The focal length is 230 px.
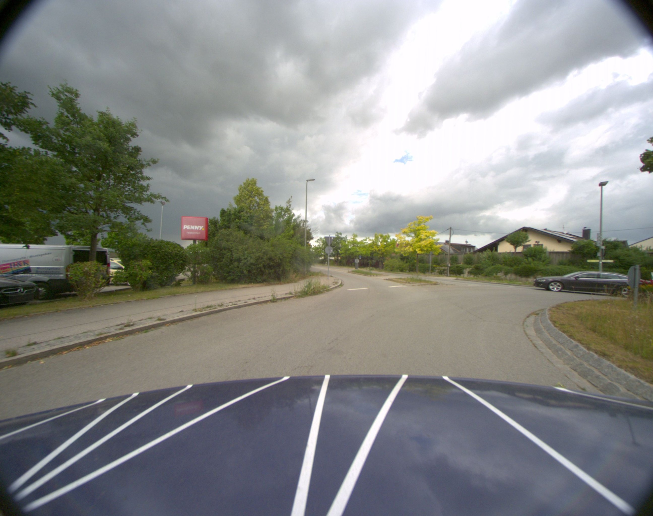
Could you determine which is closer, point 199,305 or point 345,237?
point 199,305

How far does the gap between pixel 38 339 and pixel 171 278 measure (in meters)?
6.50

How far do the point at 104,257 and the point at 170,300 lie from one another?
18.2ft

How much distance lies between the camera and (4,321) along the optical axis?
5263 mm

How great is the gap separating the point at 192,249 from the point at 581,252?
31990 mm

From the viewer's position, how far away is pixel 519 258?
80.8 feet

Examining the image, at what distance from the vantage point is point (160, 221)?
18.7 m

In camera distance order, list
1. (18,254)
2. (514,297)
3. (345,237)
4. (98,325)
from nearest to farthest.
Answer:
(98,325), (18,254), (514,297), (345,237)

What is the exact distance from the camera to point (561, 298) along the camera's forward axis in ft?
40.7

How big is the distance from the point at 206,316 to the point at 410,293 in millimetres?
10050

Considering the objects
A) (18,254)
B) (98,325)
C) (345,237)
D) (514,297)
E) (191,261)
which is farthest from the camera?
(345,237)

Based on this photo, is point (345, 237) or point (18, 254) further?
point (345, 237)

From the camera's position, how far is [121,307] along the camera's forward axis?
22.8ft

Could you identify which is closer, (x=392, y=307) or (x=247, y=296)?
(x=392, y=307)

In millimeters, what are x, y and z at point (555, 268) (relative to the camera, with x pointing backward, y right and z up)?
(-21629, 21494, -778)

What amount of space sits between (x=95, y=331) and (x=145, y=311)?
5.68ft

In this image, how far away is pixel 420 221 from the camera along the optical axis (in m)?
28.6

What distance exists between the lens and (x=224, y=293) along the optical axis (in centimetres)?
982

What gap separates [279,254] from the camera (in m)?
12.9

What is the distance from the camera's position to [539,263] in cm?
2294

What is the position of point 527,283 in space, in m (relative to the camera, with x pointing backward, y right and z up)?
(-22.10, 19.25, -2.18)

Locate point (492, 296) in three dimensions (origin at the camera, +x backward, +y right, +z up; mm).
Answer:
(-12204, 8746, -1914)

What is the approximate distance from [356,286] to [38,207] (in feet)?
46.7
